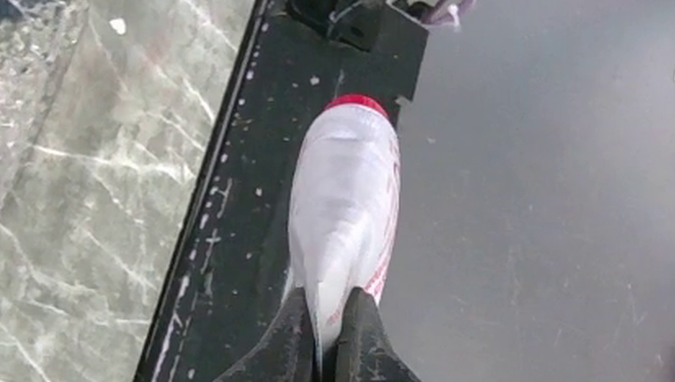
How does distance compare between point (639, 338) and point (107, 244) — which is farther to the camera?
point (639, 338)

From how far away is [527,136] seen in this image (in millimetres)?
579

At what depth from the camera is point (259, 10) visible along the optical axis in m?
0.487

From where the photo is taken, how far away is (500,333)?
1.679 ft

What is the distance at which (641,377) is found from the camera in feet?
1.895

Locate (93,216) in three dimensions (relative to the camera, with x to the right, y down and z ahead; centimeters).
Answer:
(-13.3, 1.4, 39.3)

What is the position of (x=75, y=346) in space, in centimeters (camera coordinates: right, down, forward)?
(-13.6, 8.2, 37.1)

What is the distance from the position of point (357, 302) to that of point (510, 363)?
413mm

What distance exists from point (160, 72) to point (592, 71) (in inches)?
15.89

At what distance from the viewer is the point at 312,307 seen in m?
0.127

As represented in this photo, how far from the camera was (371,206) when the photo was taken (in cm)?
16.1

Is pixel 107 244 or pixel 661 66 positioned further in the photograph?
pixel 661 66

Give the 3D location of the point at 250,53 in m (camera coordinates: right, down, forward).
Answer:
(-0.056, -0.090, 0.471)

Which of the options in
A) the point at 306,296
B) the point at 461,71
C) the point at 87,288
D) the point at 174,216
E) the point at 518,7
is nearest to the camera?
the point at 306,296

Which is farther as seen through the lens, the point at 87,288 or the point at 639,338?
the point at 639,338

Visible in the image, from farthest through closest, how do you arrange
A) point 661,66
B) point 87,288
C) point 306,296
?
point 661,66, point 87,288, point 306,296

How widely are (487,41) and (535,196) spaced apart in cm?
13.4

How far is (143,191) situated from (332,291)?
0.298 metres

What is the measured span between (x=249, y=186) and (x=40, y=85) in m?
0.130

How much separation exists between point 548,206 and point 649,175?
148mm

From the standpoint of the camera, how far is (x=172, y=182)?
16.56 inches

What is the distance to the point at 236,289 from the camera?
0.420 meters

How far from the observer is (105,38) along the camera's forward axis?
42.4 centimetres
